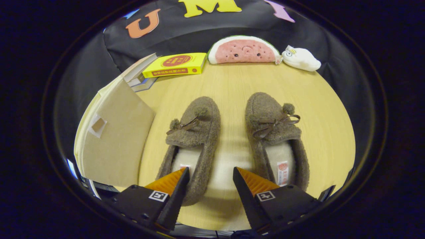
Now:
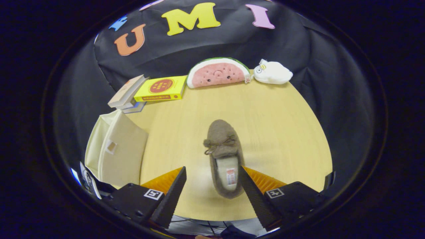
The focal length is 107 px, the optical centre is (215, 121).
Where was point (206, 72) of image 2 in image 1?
[233, 46]
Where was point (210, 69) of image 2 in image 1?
[237, 43]
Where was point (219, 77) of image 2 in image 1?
[249, 53]
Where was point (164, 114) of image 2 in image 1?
[180, 89]
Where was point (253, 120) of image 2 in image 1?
[294, 101]
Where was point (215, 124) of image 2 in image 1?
[258, 97]
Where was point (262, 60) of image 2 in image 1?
[289, 46]
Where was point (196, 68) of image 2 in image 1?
[220, 42]
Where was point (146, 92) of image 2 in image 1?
[158, 66]
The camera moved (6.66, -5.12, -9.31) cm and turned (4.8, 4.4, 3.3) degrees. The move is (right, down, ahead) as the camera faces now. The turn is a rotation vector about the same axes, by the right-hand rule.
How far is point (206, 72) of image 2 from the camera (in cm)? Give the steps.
Match in image 1: (233, 46)
Lens distortion: too large to triangulate
Depth ≈ 42.4 cm
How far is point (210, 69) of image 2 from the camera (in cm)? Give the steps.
Match in image 1: (237, 43)
Lens distortion: too large to triangulate
Depth ≈ 41.5 cm
